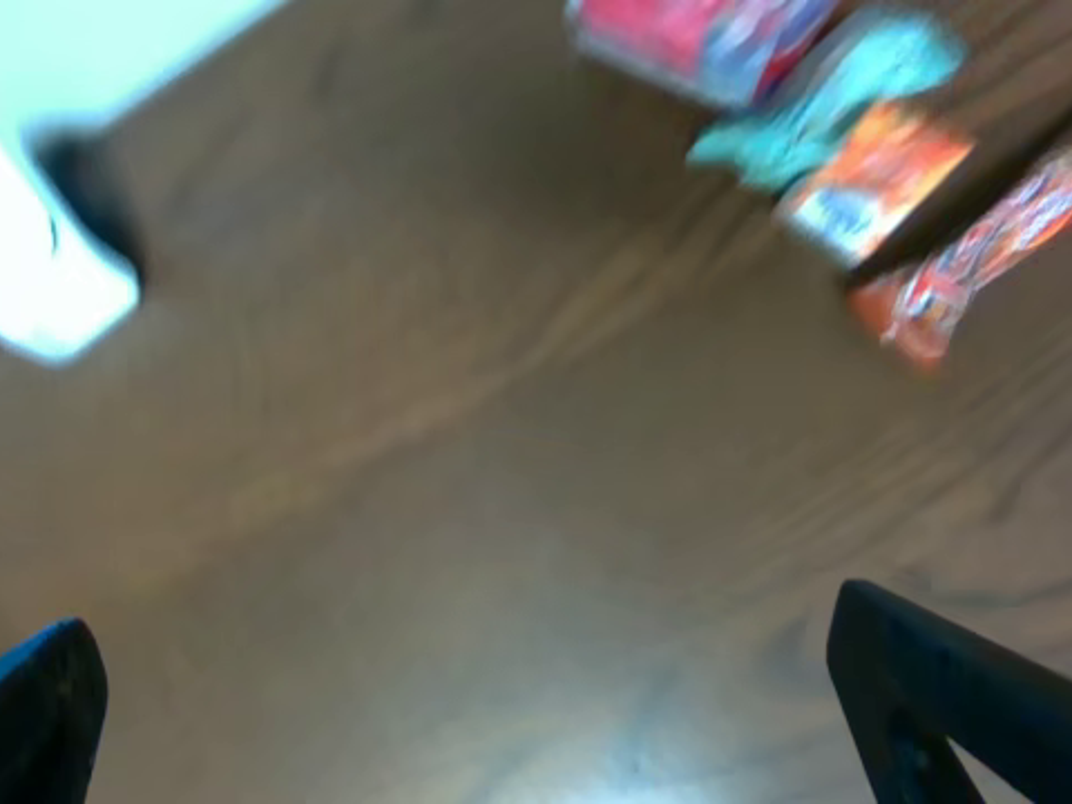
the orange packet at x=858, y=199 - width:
0.048 m
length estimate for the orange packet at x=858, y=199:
0.079 m
